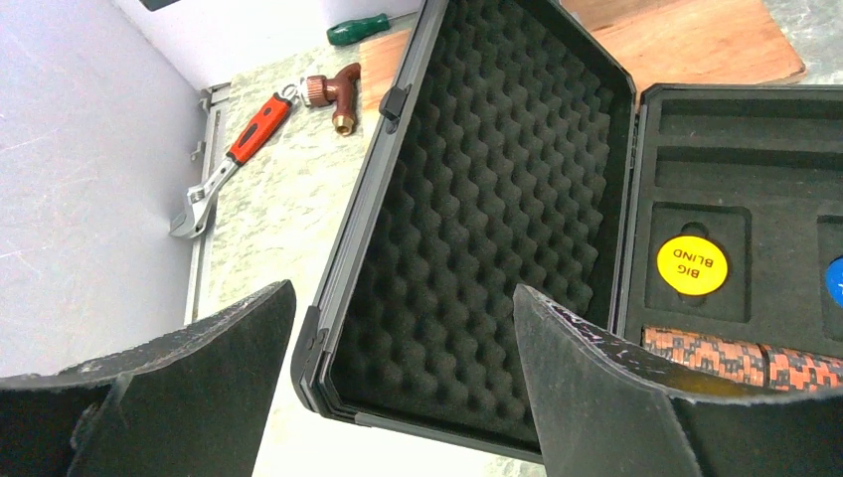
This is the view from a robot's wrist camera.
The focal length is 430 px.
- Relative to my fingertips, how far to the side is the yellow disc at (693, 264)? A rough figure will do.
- right: 22 centimetres
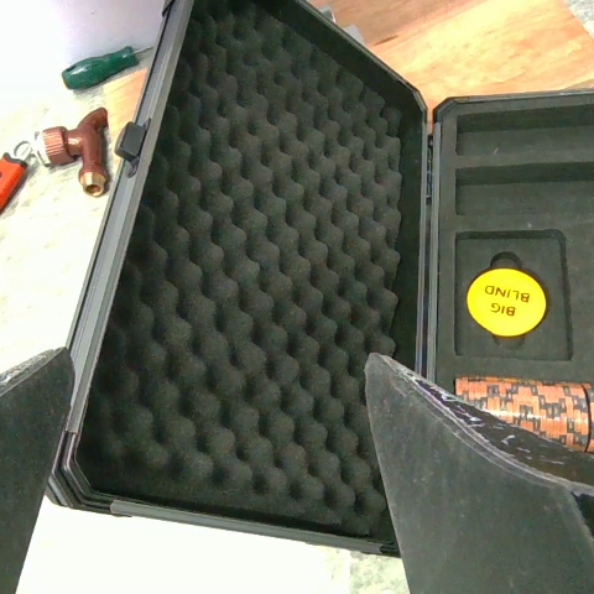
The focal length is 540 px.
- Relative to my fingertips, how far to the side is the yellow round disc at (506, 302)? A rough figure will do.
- right: 18 centimetres
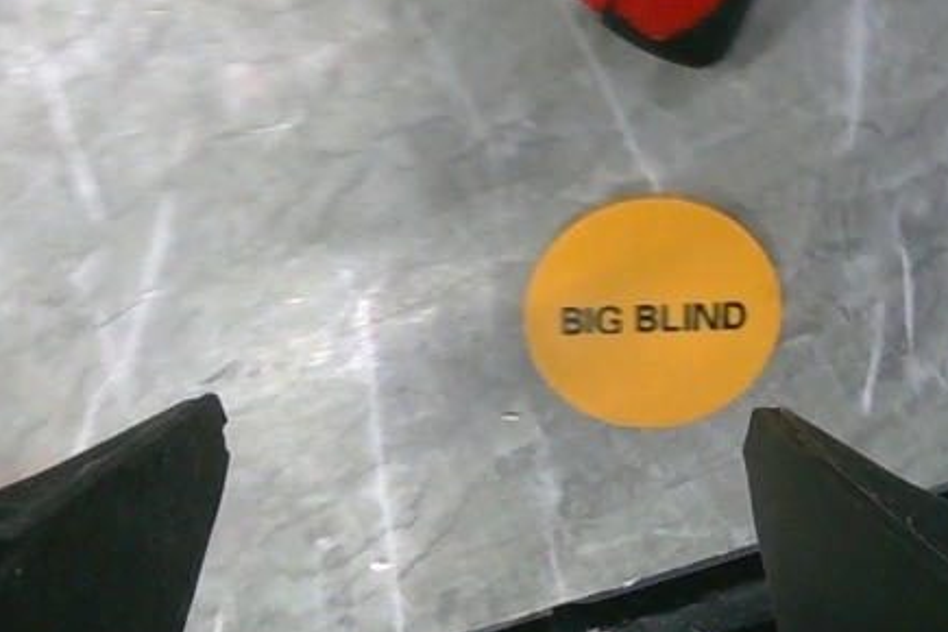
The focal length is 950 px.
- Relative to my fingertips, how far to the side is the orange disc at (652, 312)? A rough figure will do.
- right: 3 centimetres
